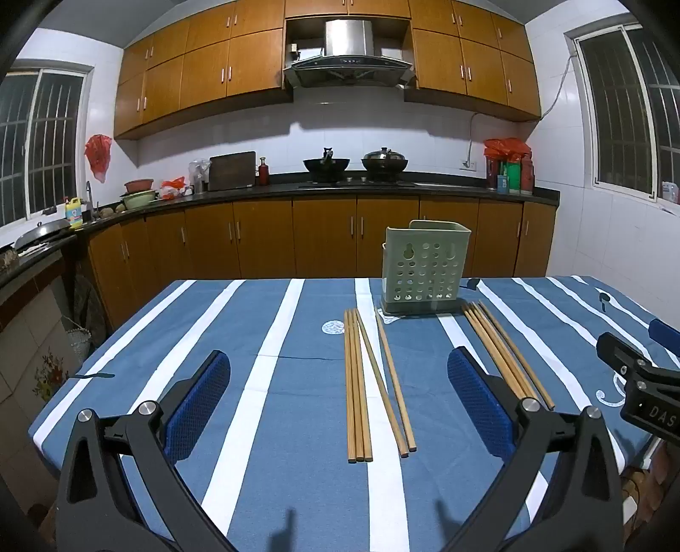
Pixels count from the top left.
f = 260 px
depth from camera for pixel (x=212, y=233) 5.1 ft or so.
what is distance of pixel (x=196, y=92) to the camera Around 4.5 ft.
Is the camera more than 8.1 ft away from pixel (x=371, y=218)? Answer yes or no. no
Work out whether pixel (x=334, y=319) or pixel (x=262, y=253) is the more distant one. The farther one is pixel (x=262, y=253).
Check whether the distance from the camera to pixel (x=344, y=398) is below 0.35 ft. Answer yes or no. no
